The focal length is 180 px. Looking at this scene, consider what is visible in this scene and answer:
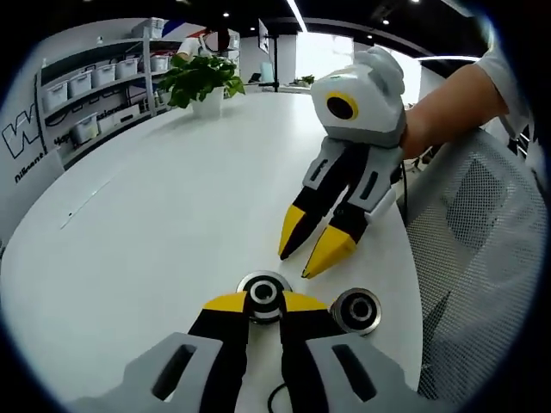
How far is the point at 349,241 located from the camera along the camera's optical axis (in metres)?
0.123

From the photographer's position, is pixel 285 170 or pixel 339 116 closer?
pixel 339 116

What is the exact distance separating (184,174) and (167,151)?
0.168 m

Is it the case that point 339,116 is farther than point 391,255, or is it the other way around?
point 391,255

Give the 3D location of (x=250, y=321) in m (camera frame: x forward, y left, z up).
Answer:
(0.123, 0.016, -0.088)

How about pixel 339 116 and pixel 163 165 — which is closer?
pixel 339 116

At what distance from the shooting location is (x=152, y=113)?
5.830ft

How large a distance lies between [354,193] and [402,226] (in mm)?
138

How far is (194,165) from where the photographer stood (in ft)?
1.045

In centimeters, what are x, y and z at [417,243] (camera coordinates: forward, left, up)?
(19.4, -20.7, -4.8)

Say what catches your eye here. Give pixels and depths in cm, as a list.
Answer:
- metal wheel [262,288]: 12.8 cm

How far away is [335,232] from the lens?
13.0 cm

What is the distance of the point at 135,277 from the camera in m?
0.142

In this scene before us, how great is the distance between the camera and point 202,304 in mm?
132

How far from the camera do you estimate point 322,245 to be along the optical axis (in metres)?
0.133

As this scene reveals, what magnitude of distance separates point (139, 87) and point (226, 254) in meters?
3.126

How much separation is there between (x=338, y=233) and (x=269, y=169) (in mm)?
198

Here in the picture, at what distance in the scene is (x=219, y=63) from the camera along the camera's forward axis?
1.760 feet
